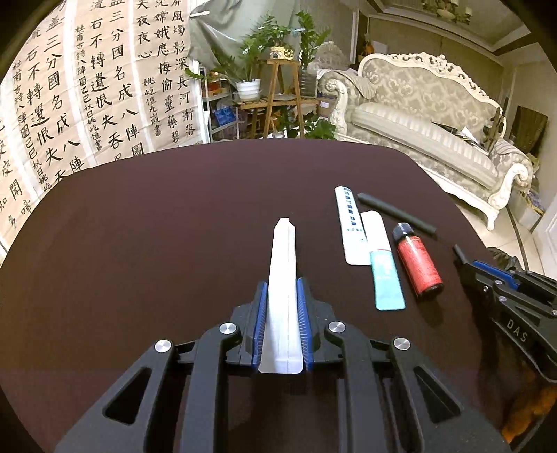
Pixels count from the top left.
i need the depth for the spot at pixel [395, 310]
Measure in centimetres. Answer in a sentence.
Relative to the camera, the spot at pixel [395, 310] sits at a depth of 13.3 cm.

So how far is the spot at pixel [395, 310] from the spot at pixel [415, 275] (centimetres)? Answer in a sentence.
As the crow flies, the spot at pixel [395, 310] to the spot at pixel [415, 275] is 3.1 cm.

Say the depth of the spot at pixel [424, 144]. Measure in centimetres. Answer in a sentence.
Seen from the camera, the spot at pixel [424, 144] lies at a depth of 115.8 cm.

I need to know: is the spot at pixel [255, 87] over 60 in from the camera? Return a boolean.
False

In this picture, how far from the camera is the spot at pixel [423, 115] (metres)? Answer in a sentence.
The spot at pixel [423, 115] has a depth from the camera of 1.418 m.

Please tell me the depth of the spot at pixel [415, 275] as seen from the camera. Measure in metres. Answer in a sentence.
Seen from the camera, the spot at pixel [415, 275] lies at a depth of 0.137 m.

